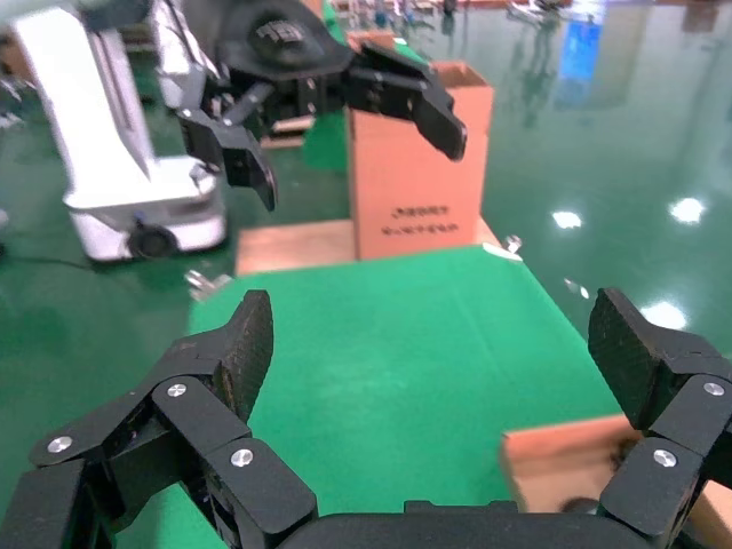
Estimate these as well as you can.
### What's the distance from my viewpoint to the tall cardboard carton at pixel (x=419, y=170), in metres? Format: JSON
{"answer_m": 1.47}

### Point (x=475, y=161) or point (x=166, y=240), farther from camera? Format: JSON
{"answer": "point (x=166, y=240)"}

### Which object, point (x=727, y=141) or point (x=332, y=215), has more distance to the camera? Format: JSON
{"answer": "point (x=727, y=141)"}

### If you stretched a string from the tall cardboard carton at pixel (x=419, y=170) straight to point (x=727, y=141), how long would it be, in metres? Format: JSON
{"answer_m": 2.60}

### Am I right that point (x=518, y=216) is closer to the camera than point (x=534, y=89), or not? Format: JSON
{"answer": true}

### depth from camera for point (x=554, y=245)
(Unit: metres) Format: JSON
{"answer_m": 2.08}

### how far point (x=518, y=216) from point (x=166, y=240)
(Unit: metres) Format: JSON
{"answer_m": 1.51}

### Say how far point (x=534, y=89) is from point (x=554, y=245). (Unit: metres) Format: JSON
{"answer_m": 2.21}

